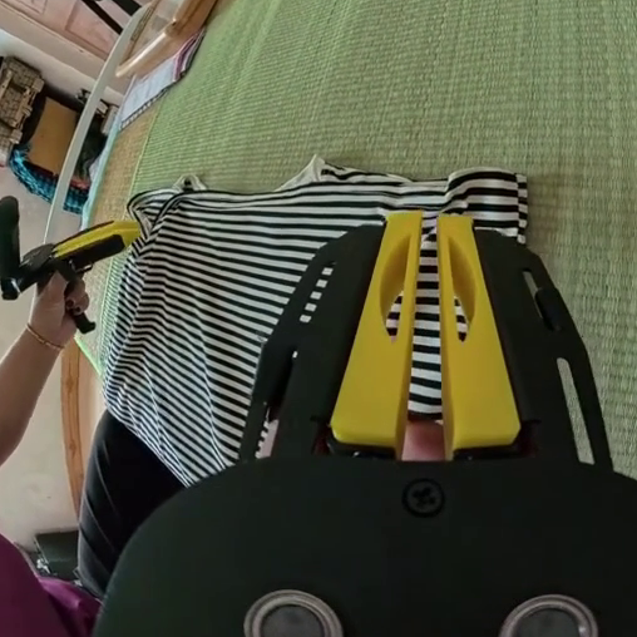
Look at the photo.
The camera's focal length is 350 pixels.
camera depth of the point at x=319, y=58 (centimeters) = 34.7
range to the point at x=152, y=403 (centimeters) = 51.6
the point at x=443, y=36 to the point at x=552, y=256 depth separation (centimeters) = 5.3
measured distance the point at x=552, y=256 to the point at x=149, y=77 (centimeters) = 96.1
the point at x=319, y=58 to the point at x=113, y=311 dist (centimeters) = 58.4
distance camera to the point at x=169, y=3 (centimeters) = 65.5
